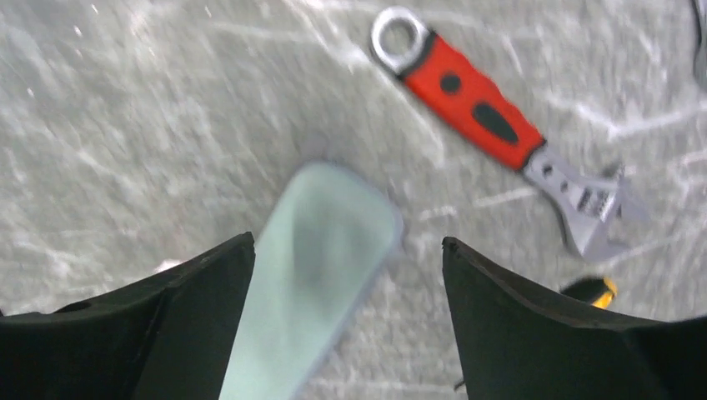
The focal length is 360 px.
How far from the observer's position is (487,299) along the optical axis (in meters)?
0.091

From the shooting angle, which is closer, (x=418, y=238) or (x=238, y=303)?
(x=238, y=303)

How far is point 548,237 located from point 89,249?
0.329 meters

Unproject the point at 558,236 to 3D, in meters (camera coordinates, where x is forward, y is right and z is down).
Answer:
(0.284, 0.156, 0.030)

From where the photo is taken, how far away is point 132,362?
0.224ft

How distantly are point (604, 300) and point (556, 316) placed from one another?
10.60 inches

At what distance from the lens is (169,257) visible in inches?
9.65

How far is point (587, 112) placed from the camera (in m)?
0.249

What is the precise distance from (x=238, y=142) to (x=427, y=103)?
0.119 m

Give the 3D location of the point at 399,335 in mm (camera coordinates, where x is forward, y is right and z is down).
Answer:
(298, 33, 113)

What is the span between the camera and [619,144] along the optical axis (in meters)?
0.262

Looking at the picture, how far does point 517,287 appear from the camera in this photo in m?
0.090

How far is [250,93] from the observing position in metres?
0.214

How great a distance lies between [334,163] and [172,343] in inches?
6.54

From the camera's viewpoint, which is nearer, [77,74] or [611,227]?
[77,74]

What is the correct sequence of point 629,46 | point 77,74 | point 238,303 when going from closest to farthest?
point 238,303
point 77,74
point 629,46

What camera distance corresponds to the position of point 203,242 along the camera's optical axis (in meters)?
0.244

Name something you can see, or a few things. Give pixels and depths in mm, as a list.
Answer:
- red-handled wrench (475, 108): 221 mm
